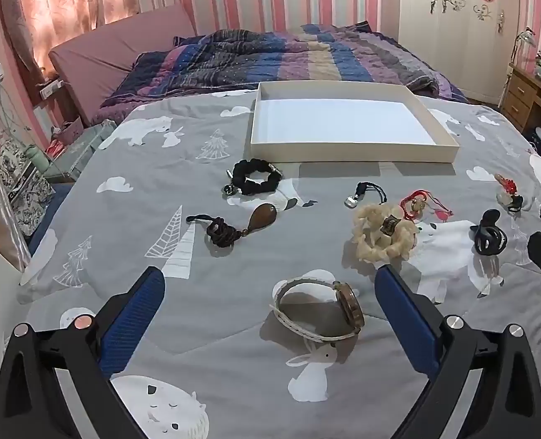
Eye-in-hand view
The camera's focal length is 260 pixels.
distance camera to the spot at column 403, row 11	1.527 m
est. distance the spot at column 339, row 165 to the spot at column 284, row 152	0.080 m
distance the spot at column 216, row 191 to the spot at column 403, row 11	2.544 m
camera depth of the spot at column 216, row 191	0.329 m
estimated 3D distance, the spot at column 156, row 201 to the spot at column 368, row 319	0.291 m
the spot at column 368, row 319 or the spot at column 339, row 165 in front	the spot at column 368, row 319
